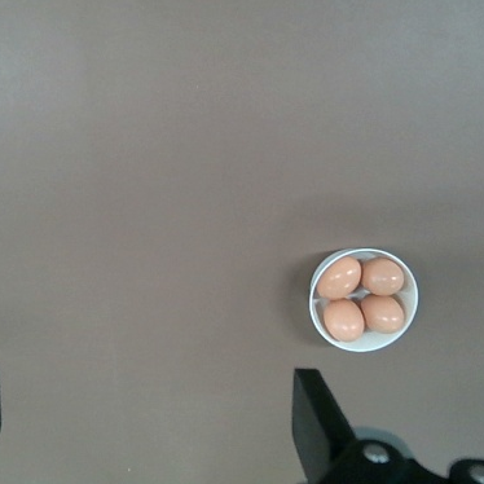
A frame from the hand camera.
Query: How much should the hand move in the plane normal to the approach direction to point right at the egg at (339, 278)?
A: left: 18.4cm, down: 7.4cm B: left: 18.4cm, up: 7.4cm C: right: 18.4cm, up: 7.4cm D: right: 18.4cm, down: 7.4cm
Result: D
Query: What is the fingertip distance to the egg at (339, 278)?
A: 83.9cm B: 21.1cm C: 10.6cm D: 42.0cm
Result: D
